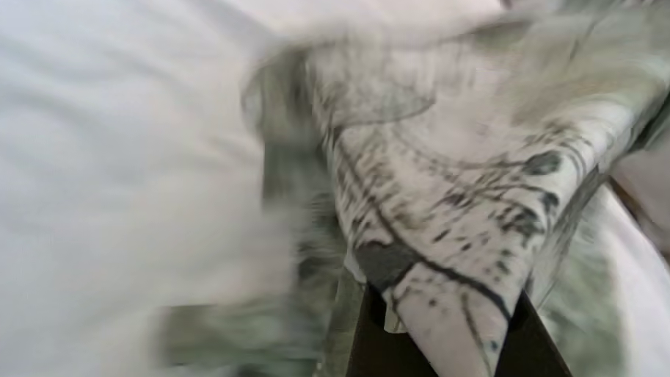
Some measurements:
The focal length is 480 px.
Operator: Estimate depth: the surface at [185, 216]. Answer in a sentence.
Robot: The depth of the surface at [185, 216] is 29 cm.
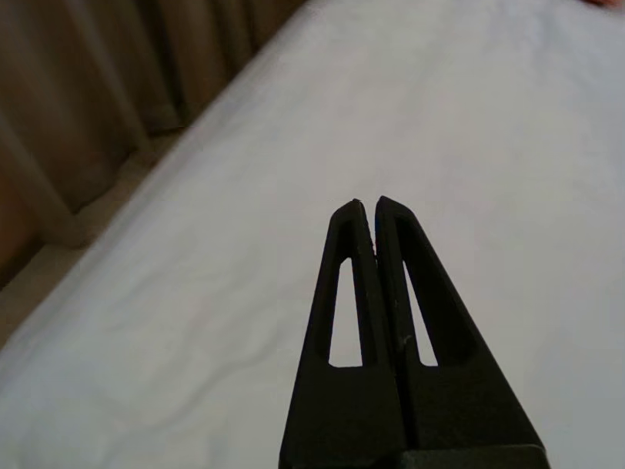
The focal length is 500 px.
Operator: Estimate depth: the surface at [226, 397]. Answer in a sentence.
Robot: The depth of the surface at [226, 397] is 37 cm.
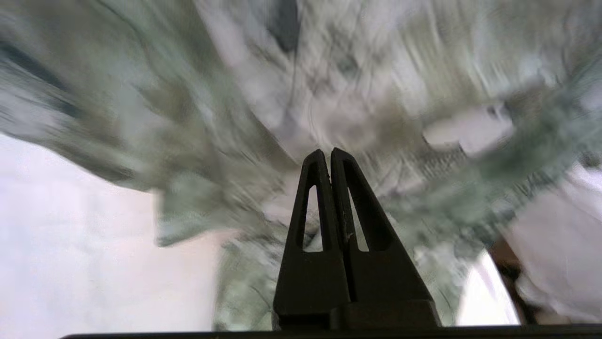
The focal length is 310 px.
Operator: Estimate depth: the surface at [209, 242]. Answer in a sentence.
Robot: The depth of the surface at [209, 242] is 36 cm.
